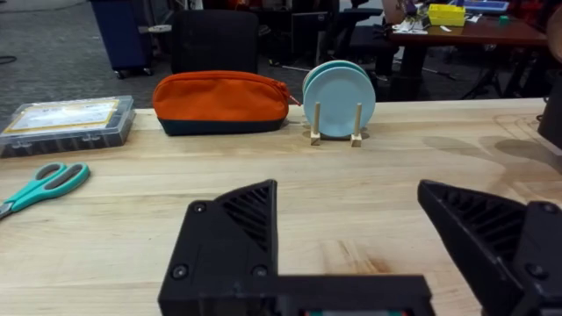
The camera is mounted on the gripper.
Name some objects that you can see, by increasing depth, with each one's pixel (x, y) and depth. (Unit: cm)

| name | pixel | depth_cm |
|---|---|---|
| brown desk | [103, 247] | 37.2 |
| teal scissors | [53, 180] | 45.7 |
| light blue plate | [338, 90] | 51.1 |
| light blue plate | [317, 70] | 52.0 |
| clear plastic organizer box | [36, 128] | 52.9 |
| orange pouch | [203, 102] | 55.1 |
| black chair | [205, 39] | 149.8 |
| brown desk | [487, 30] | 152.4 |
| yellow box | [449, 15] | 156.6 |
| black chair | [354, 41] | 209.6 |
| blue rolling cabinet | [123, 25] | 295.7 |

